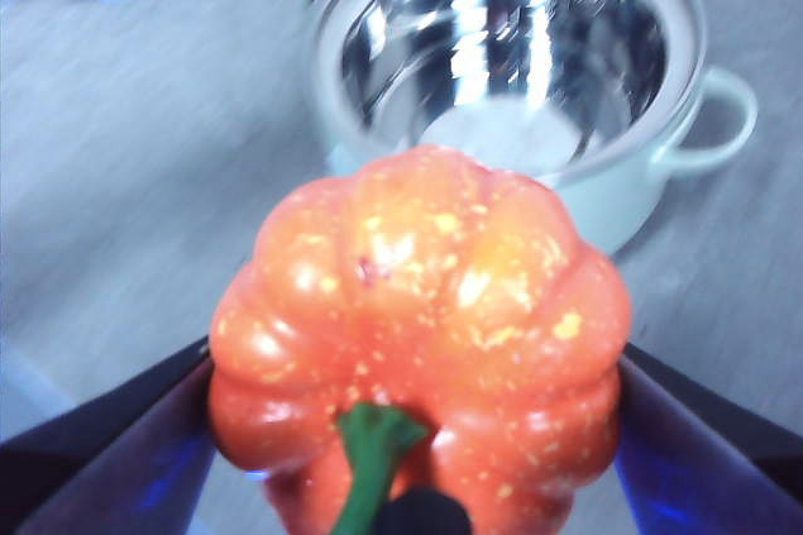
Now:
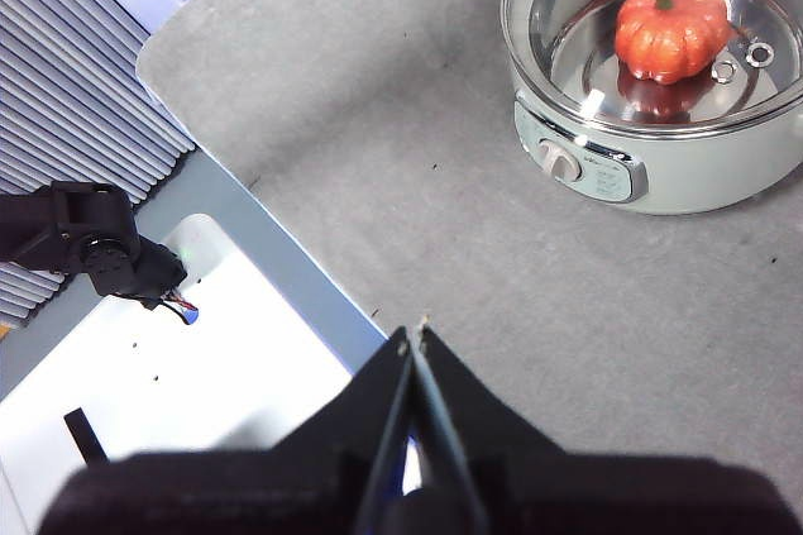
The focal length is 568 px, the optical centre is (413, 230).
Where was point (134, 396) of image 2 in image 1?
out of view
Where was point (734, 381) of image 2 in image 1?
hidden
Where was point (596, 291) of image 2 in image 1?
hidden
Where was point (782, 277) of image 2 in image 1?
[656, 344]
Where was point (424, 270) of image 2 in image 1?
hidden
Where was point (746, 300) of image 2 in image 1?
hidden
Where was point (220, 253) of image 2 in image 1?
out of view
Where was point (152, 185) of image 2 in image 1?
out of view
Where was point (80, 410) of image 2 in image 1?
out of view
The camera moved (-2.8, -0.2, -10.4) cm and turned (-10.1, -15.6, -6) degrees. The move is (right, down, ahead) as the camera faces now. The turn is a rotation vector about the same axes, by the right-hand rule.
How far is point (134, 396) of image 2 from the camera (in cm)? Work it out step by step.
Match in image 1: out of view, so can't triangulate
Depth: about 56.8 cm
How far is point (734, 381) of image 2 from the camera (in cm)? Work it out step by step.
Match in image 1: hidden, so can't triangulate
Depth: about 41.7 cm
